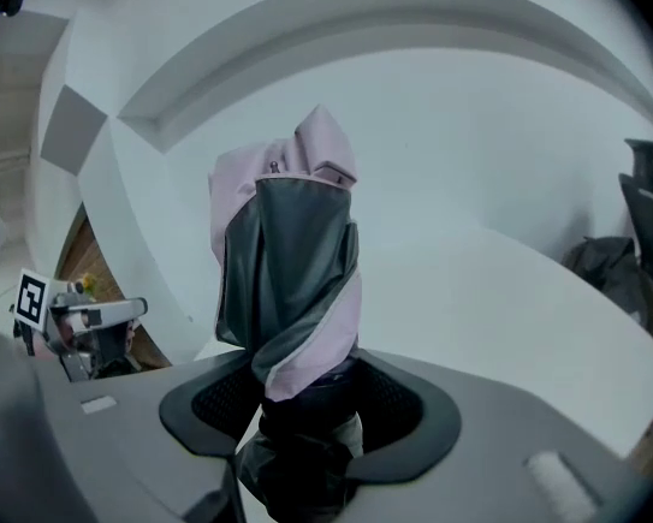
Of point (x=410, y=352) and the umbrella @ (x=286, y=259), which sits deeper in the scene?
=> Between point (x=410, y=352) and the umbrella @ (x=286, y=259), the one lying at greater depth is point (x=410, y=352).
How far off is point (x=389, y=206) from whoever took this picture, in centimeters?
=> The distance from the camera to point (x=389, y=206) is 49.5 cm.
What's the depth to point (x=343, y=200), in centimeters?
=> Point (x=343, y=200) appears at a camera distance of 9.2 cm.
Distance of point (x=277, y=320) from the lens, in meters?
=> In this image, the depth of point (x=277, y=320) is roughly 0.080 m.
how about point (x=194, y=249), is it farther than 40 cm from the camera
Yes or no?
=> Yes.
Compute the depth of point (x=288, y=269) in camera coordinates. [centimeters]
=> Along the camera's viewing axis, point (x=288, y=269) is 8.2 cm out.
